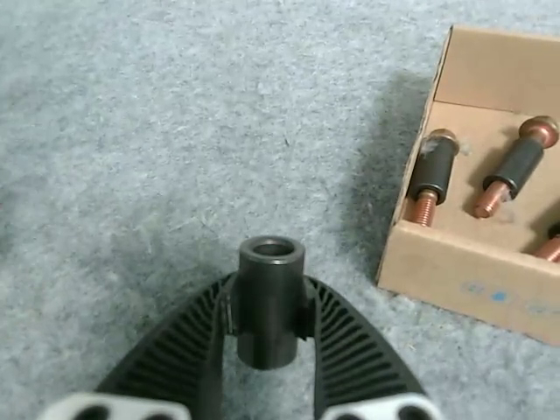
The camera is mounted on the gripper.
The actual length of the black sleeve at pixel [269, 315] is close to 4 cm.
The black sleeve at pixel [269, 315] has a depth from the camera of 11 cm.
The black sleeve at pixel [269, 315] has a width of 2 cm.
